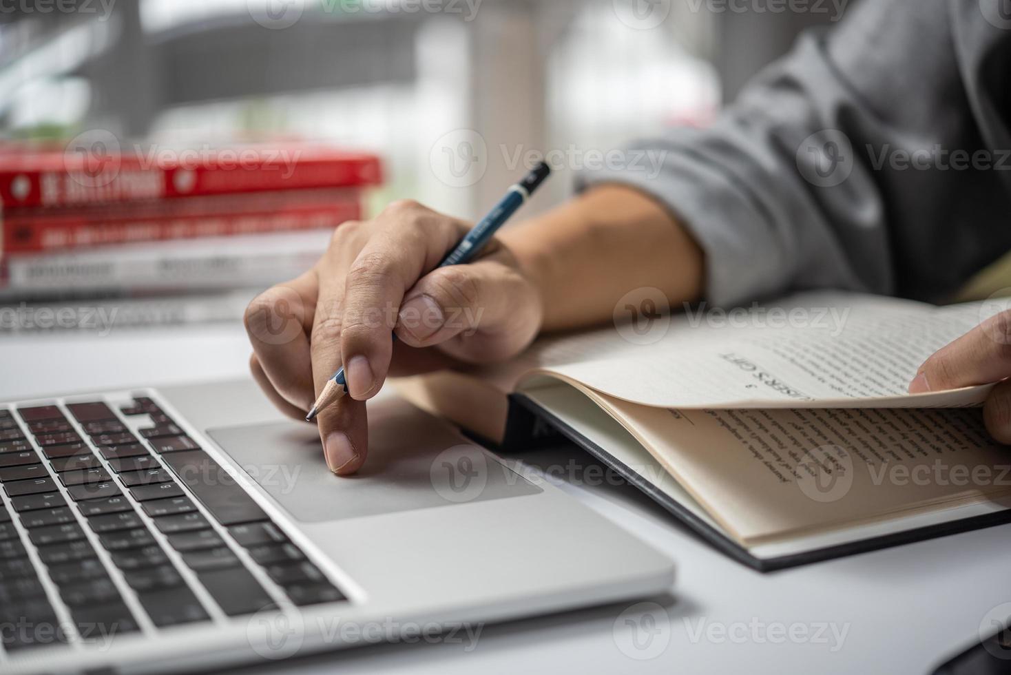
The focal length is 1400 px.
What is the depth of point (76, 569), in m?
0.399
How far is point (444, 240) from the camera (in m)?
0.551
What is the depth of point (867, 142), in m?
0.711
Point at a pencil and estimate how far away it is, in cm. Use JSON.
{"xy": [455, 259], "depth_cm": 54.6}
